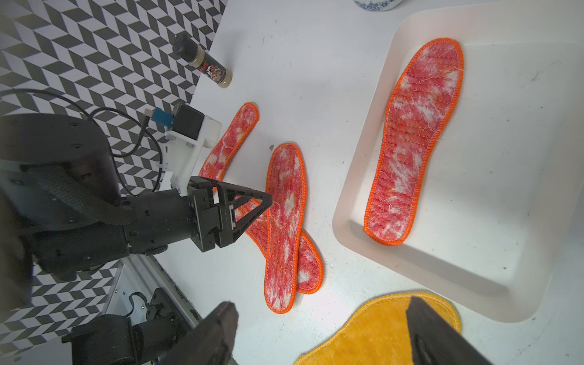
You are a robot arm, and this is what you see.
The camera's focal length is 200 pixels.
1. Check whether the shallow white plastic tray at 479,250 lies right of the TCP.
yes
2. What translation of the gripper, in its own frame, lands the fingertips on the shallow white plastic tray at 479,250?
right: 171 millimetres, down: 53 millimetres and forward: 96 millimetres
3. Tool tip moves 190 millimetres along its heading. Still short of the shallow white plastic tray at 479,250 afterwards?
no
